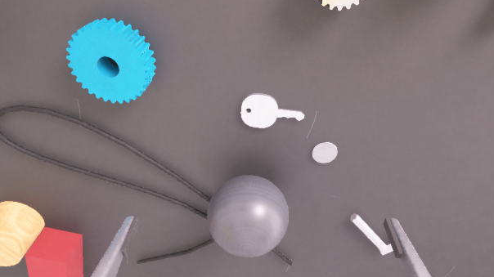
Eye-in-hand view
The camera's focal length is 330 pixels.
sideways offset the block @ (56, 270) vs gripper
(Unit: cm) 20.0cm left, approximately.
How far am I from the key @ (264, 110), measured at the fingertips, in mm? Looks like 118mm.
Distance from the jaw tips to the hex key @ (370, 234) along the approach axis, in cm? Approx. 10.8cm.
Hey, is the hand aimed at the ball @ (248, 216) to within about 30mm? Nope
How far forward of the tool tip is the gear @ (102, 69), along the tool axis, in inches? Looks like 4.3in.
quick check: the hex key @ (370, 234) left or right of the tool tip My answer: right.
